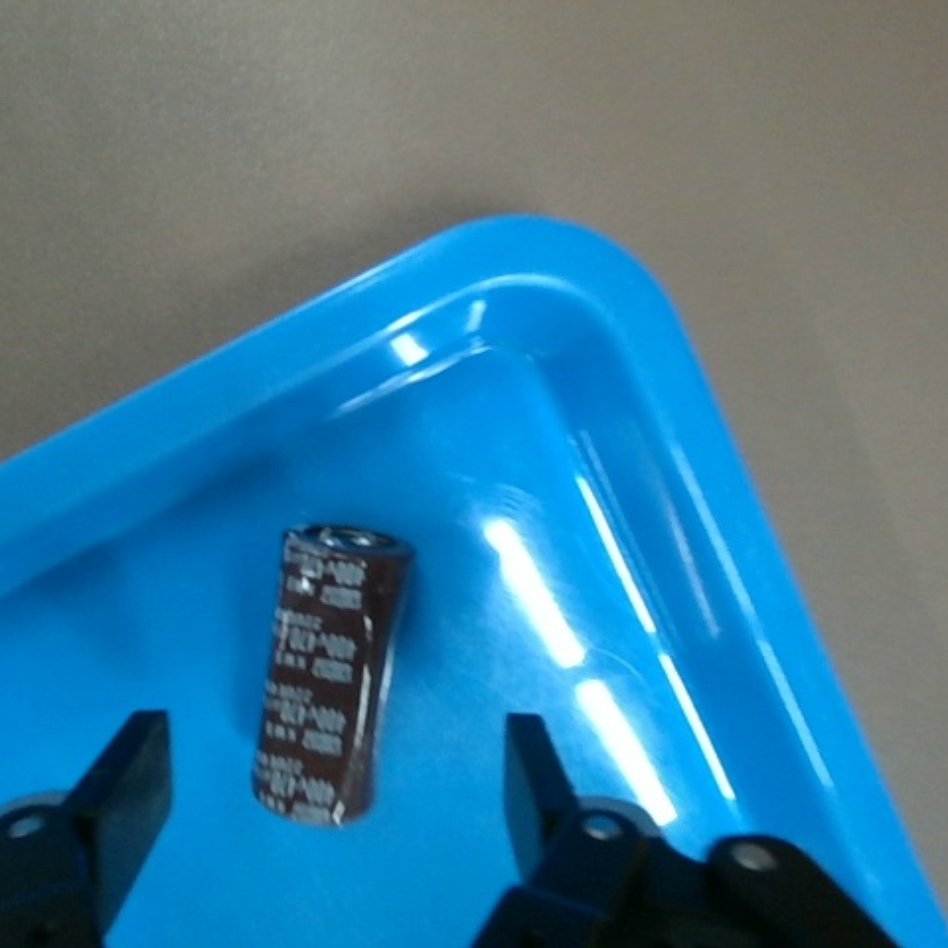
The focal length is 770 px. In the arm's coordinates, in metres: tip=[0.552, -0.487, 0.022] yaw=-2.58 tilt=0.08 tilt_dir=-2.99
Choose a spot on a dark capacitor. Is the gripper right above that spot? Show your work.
Dark capacitor: at (332, 674)
Spot straight below the gripper: (335, 771)
Offset right in the picture: about 0.000 m
Offset up in the picture: about 0.023 m
Picture right, in the arm's axes = (cos(yaw), sin(yaw)) = (cos(-2.58), sin(-2.58)) = (-0.846, -0.533)
Picture up, in the arm's axes = (-sin(yaw), cos(yaw)) = (0.533, -0.846)
Move = offset right * picture right + offset up * picture up = 0.000 * (-0.846, -0.533) + 0.023 * (0.533, -0.846) = (0.012, -0.019) m
Target = tip + move = (0.552, -0.487) + (0.012, -0.019) = (0.564, -0.506) m
Length of the move = sqrt(0.012^2 + (-0.019)^2) = 0.022 m
Lined up (within 0.02 m)? 0.022 >= 0.02, so no
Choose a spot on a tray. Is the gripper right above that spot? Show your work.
Tray: at (143, 423)
Spot straight below the gripper: (335, 771)
Offset right in the picture: about -0.035 m
Offset up in the picture: about 0.076 m
Picture right, in the arm's axes = (cos(yaw), sin(yaw)) = (cos(-2.58), sin(-2.58)) = (-0.846, -0.533)
Picture up, in the arm's axes = (-sin(yaw), cos(yaw)) = (0.533, -0.846)
Move = offset right * picture right + offset up * picture up = -0.035 * (-0.846, -0.533) + 0.076 * (0.533, -0.846) = (0.070, -0.046) m
Target = tip + move = (0.552, -0.487) + (0.070, -0.046) = (0.622, -0.533) m
Length of the move = sqrt(0.070^2 + (-0.046)^2) = 0.084 m
Lined up (within 0.02 m)? 0.084 >= 0.02, so no
